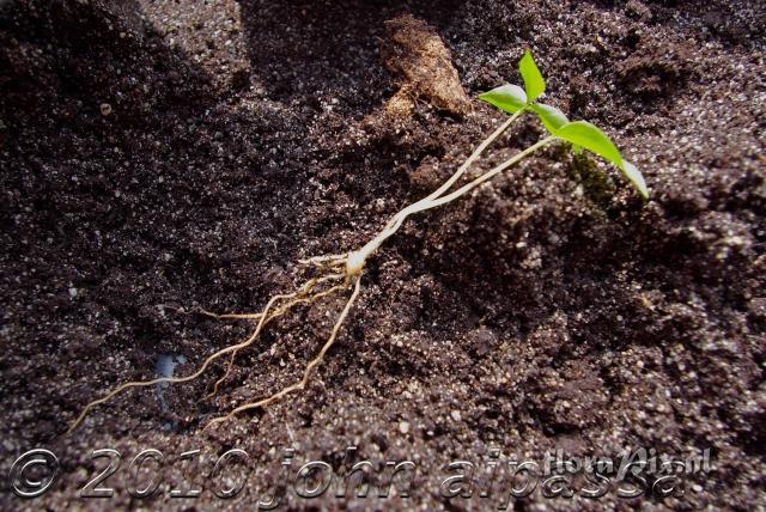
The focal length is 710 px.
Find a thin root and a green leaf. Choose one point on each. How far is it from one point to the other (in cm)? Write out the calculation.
Thin root: pixel (223, 351), depth ≈ 13.9 cm
Green leaf: pixel (590, 140), depth ≈ 13.3 cm
Gap in the image plane ≈ 8.1 cm
Depth gap = 13.9 − 13.3 = 0.6 cm
Straight-line distance = √(gap in the image plane² + depth gap²) = √(8.1² + 0.6²) = 8.1 cm
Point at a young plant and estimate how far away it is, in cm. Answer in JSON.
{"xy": [357, 262], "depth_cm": 13.9}
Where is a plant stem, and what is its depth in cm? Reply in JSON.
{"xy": [437, 201], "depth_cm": 14.0}
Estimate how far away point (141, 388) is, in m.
0.137
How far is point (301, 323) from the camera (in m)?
0.141
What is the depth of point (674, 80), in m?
0.157
